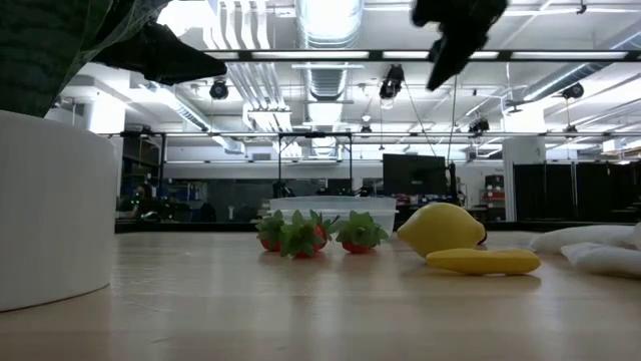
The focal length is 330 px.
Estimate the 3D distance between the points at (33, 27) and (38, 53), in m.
0.028
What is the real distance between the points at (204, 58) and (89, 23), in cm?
12.8
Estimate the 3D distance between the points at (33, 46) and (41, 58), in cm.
1.7
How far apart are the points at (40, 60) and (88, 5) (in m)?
0.087
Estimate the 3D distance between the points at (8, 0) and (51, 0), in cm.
3.9
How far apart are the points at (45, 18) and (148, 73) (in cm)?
11.2
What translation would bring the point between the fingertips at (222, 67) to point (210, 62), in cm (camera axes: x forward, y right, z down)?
-2.3, -0.8, 0.1
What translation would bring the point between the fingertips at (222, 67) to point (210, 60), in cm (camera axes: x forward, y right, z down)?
-2.3, -0.8, -0.1
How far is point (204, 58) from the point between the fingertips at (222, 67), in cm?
3.0
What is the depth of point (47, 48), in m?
0.383
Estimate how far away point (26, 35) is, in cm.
36.7
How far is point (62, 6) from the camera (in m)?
0.375
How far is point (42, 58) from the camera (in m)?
0.385
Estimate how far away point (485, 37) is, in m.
0.409
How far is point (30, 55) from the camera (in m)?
0.367
